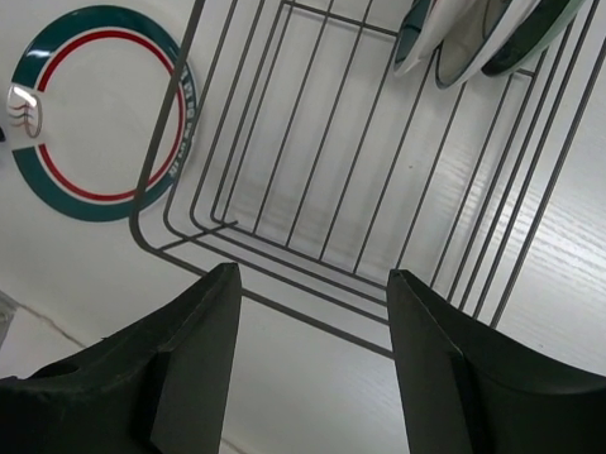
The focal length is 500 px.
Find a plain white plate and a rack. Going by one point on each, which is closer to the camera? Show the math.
Plain white plate: at (507, 1), depth: about 23.1 cm
Rack: at (337, 172), depth: about 41.9 cm
Depths: 23.1 < 41.9
Closer to the camera: plain white plate
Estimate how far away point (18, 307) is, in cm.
49.1
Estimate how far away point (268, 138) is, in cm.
43.1
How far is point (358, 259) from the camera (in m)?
0.416
